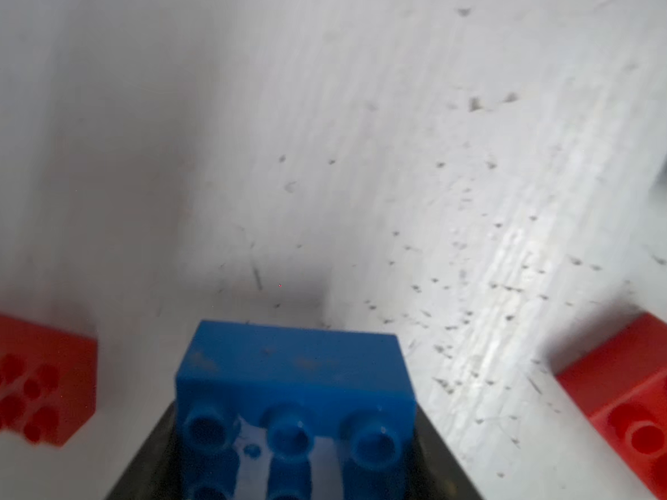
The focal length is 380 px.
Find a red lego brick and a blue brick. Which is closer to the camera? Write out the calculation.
Red lego brick: pixel (12, 372), depth ≈ 13.9 cm
Blue brick: pixel (295, 403), depth ≈ 7.4 cm
Compare the depths: 7.4 < 13.9
Answer: blue brick
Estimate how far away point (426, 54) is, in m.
0.112
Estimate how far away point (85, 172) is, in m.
0.144
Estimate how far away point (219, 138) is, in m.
0.130
